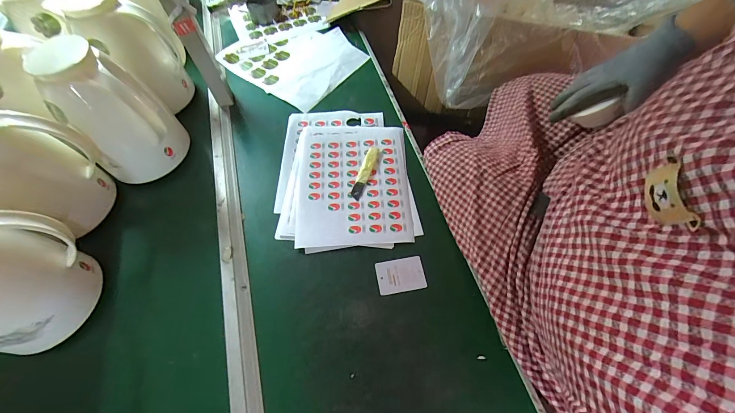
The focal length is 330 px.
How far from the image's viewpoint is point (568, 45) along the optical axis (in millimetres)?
641

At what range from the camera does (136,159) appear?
0.562 meters

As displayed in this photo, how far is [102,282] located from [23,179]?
171mm

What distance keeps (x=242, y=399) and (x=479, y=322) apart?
1.065 ft

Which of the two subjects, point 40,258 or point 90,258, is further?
point 90,258

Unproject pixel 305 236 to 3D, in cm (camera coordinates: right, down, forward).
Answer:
(-9.9, 4.8, 51.9)

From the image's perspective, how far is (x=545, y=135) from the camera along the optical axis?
0.556 metres

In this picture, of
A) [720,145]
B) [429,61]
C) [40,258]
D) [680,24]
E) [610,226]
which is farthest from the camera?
[429,61]

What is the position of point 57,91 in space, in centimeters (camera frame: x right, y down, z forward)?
(-42.4, -15.7, 45.0)

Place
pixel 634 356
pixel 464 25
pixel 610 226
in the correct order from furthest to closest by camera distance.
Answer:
pixel 464 25
pixel 610 226
pixel 634 356

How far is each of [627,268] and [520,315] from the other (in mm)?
224

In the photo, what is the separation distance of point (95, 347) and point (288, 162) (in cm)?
38.3

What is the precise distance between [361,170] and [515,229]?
0.264m

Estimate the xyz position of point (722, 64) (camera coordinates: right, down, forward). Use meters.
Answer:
(0.233, -0.094, 0.216)

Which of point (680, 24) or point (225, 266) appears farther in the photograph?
point (225, 266)

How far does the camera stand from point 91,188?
0.528 m

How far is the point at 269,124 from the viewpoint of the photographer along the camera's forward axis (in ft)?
2.177

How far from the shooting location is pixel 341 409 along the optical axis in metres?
0.405

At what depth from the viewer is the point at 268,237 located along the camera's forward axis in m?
0.531

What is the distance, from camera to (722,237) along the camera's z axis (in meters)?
0.180

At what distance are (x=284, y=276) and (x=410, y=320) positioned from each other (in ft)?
0.650

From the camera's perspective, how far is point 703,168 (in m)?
0.181

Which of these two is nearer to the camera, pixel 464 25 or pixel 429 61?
pixel 464 25
